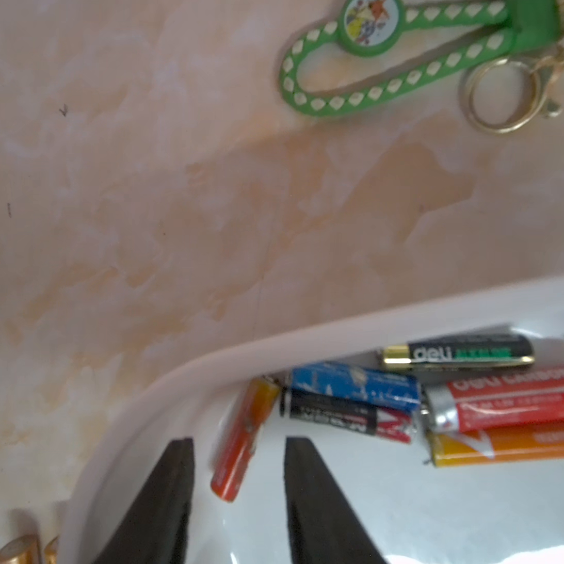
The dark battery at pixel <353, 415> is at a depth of 11 centimetres.
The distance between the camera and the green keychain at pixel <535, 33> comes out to 11 centimetres.
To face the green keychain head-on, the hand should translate 10 centimetres right and 10 centimetres up.
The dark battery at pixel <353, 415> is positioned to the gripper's right.
